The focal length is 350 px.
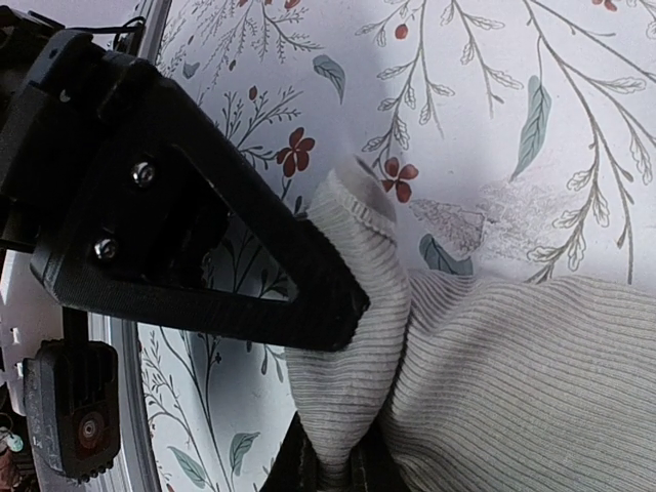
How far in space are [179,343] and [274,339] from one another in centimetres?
9.8

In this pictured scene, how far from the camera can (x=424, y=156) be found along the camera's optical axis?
10.3 cm

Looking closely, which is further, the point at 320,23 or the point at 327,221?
the point at 320,23

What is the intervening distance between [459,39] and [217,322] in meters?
0.12

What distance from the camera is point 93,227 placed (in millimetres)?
75

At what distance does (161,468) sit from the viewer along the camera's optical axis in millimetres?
155

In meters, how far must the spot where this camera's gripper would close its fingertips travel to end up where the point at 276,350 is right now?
0.04

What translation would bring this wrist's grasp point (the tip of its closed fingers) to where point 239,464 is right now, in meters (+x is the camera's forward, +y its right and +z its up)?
(0.031, -0.040, -0.041)

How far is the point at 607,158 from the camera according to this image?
2.84 inches

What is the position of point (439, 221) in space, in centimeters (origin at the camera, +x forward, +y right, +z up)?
(9.8, 3.2, 0.6)

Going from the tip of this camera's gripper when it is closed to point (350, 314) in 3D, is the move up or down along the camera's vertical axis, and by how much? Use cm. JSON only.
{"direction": "up", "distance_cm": 3.5}

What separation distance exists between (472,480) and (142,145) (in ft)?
0.41

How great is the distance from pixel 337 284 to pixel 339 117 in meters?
0.07

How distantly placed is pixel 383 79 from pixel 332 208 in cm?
6.3

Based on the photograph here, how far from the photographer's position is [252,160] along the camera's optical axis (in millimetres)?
147

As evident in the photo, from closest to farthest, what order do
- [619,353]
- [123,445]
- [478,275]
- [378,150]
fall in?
[619,353]
[478,275]
[378,150]
[123,445]

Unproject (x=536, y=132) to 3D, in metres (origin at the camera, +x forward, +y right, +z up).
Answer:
(0.085, 0.059, 0.032)

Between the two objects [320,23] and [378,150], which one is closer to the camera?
[378,150]

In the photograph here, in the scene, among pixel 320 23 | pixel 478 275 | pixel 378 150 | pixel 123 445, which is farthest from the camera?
pixel 123 445

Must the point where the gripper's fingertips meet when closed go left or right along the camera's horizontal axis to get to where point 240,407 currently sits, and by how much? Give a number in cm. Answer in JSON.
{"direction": "left", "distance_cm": 3.8}

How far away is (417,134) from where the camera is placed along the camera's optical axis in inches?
4.18

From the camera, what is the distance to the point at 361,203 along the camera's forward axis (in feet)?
0.27

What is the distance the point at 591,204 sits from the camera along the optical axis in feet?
0.24

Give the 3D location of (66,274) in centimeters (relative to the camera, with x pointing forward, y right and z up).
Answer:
(7.1, -6.7, -0.8)

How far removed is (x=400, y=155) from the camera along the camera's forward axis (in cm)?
10.8

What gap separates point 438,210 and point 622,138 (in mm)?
60
